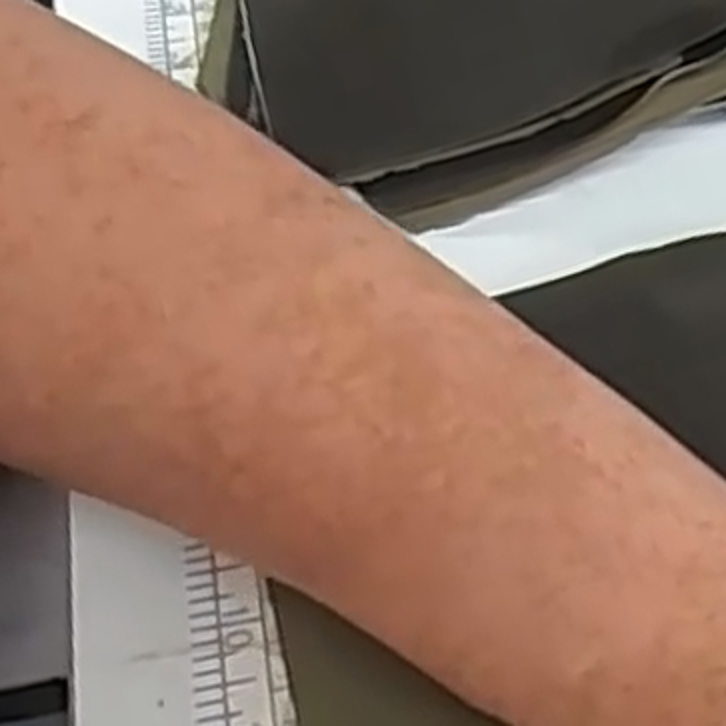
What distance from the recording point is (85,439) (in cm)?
25.8

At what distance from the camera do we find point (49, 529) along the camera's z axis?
2.011 feet

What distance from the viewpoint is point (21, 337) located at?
0.250 metres

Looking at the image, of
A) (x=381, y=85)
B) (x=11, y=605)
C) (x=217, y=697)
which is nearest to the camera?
(x=217, y=697)

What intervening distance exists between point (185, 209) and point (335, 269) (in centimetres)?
3.0

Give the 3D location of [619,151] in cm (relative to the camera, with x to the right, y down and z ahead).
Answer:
(7.1, -5.8, 36.3)

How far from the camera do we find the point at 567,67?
358 mm

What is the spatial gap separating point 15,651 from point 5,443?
0.335 m

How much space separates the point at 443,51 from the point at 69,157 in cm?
15.6

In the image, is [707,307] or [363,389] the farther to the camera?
[707,307]

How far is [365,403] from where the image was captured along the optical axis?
0.789ft

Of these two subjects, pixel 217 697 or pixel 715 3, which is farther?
pixel 715 3

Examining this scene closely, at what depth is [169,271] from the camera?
24.3 centimetres

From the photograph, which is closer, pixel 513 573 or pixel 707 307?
pixel 513 573

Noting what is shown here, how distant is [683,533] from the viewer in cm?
23.7

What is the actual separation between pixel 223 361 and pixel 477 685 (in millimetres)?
73

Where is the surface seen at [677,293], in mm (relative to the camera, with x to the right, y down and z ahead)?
(78, -17, 327)

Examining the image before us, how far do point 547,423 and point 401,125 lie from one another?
0.148m

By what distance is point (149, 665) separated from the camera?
0.285 meters

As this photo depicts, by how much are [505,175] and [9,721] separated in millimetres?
354

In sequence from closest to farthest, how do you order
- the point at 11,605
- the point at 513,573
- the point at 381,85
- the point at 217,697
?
the point at 513,573, the point at 217,697, the point at 381,85, the point at 11,605

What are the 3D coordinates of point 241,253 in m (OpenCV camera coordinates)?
(-0.022, -0.020, 0.245)

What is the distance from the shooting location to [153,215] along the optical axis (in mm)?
246
